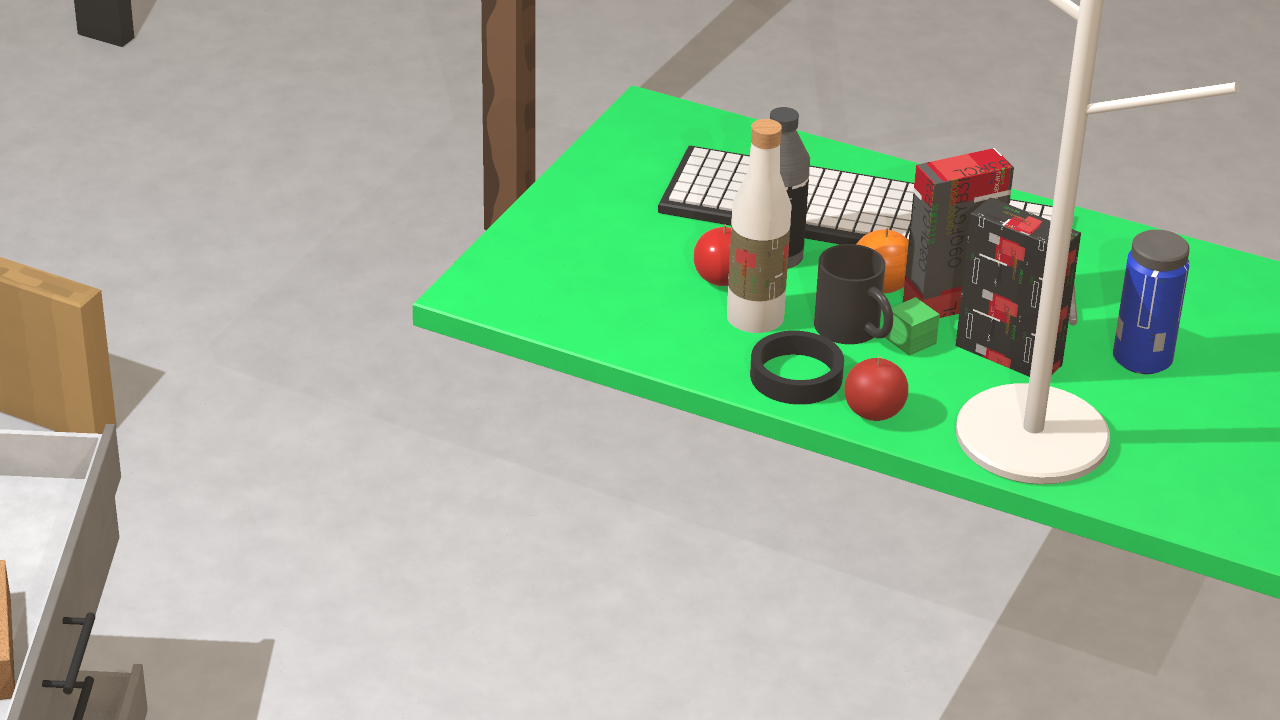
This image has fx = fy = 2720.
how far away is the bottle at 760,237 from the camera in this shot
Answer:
2.8m
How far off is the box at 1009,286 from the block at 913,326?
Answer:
0.1m
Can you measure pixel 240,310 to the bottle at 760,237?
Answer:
1.9m
